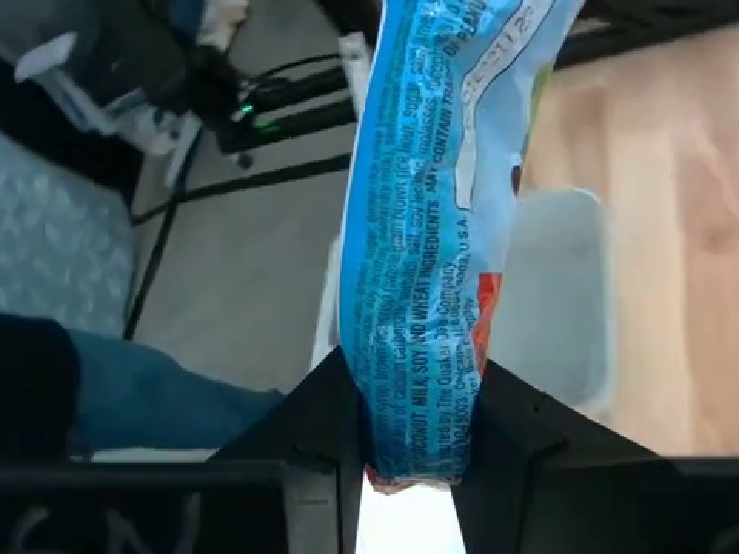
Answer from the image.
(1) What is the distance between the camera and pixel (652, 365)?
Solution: 12.6 in
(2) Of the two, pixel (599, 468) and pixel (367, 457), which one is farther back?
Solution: pixel (367, 457)
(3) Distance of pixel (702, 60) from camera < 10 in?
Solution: no
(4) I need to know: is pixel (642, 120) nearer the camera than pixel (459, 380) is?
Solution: no
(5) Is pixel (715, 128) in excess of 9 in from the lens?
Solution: yes
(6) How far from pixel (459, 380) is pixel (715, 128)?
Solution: 15.1 in
